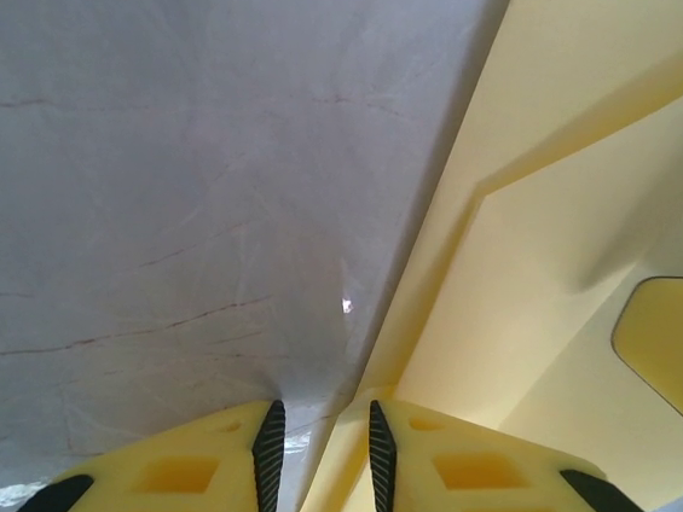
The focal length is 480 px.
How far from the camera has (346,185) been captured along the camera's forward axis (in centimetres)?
7.8

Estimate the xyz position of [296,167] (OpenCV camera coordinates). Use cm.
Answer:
(-0.7, -1.4, 7.3)

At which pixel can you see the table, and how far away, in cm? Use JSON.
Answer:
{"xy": [121, 195], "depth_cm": 6.3}

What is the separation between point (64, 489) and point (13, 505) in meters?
0.03

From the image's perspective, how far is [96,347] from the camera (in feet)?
0.23

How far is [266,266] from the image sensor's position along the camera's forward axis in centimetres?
7.8

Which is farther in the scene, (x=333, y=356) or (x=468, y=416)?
(x=468, y=416)

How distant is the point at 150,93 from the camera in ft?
0.19

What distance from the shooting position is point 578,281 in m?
0.11

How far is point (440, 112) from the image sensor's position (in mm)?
80

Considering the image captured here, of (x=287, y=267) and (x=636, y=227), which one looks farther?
(x=636, y=227)

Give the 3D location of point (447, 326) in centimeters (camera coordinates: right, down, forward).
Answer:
(2.2, 1.4, 9.9)

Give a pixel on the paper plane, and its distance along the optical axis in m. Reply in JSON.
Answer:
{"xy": [521, 255], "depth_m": 0.097}

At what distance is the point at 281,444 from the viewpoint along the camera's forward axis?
0.09m

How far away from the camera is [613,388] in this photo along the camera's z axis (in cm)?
13.5

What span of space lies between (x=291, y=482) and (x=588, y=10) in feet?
0.35

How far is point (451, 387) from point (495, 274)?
1.13 inches
